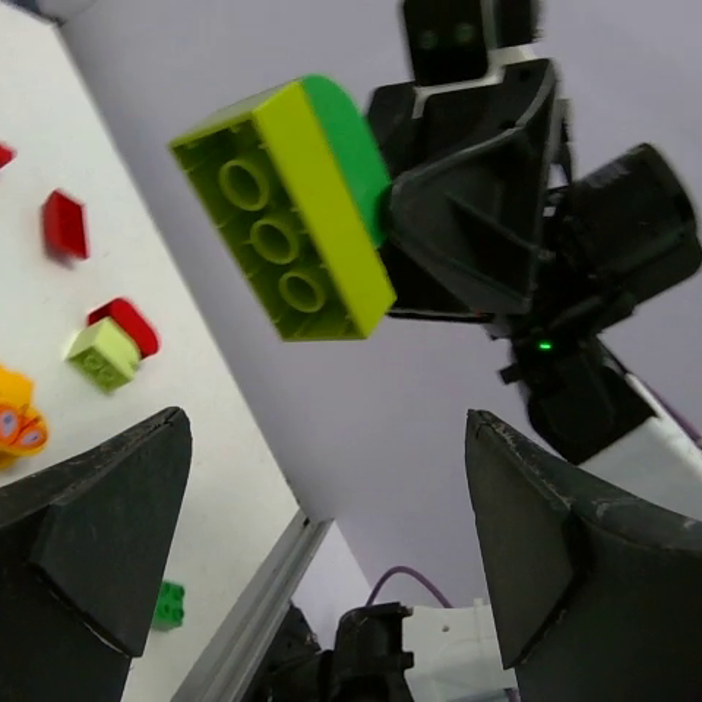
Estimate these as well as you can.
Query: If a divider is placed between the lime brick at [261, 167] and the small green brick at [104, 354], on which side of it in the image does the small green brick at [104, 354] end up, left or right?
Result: Left
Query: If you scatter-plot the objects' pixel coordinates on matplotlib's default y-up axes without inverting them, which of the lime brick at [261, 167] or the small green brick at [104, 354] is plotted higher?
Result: The small green brick
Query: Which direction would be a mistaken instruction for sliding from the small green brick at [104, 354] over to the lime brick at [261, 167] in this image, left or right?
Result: Left
